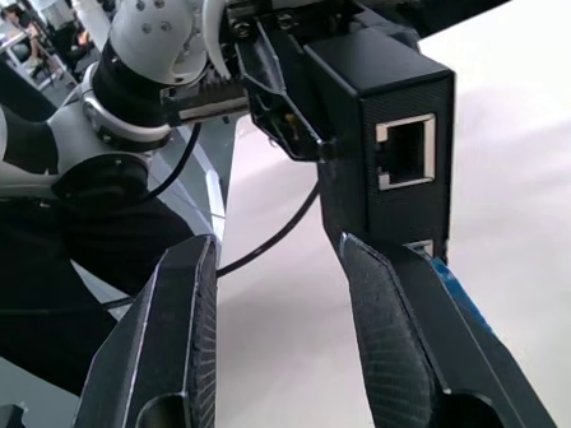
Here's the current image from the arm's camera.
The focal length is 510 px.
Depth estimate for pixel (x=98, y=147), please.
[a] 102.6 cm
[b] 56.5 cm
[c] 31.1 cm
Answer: [c] 31.1 cm
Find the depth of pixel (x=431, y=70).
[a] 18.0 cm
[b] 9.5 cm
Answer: [b] 9.5 cm
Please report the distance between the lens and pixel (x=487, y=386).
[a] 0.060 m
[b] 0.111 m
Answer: [a] 0.060 m
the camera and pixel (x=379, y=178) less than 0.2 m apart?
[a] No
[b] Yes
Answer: [b] Yes
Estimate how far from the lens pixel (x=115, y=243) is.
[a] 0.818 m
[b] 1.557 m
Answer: [a] 0.818 m
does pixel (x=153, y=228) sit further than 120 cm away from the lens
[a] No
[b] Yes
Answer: [a] No
